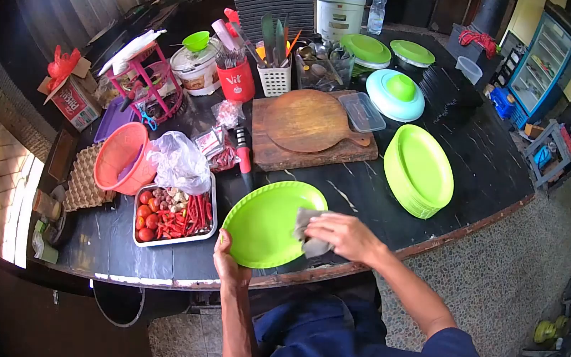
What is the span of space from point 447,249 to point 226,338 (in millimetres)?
1591

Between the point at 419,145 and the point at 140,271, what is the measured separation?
0.89 metres

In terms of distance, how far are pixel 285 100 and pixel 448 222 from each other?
665 mm

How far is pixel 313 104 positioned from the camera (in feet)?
2.25

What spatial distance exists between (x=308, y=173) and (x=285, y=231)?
22.3 centimetres

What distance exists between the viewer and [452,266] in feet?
3.81

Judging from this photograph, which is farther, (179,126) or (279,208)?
(179,126)

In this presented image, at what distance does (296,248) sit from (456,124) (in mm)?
819

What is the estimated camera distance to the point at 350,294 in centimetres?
47.9

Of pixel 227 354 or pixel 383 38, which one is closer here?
pixel 227 354

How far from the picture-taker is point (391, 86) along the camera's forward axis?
650 mm

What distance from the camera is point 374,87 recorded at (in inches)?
27.26

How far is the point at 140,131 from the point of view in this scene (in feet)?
2.23

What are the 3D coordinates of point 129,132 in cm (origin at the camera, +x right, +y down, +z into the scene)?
(-60.1, -17.4, 66.9)

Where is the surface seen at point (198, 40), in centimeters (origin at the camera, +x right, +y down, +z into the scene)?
(-33.5, -52.2, 66.1)

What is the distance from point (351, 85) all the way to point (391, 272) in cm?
68.8

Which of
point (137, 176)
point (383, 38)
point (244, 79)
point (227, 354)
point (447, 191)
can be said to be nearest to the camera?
point (227, 354)

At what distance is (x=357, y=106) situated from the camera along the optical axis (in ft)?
2.28

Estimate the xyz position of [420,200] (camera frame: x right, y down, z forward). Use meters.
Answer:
(0.334, 0.055, 0.467)

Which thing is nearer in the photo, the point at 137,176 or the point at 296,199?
the point at 296,199

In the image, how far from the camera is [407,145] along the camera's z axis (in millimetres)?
517

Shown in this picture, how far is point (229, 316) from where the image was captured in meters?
0.36

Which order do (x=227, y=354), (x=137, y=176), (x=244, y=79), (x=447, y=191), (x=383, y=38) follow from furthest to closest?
(x=383, y=38), (x=244, y=79), (x=137, y=176), (x=447, y=191), (x=227, y=354)
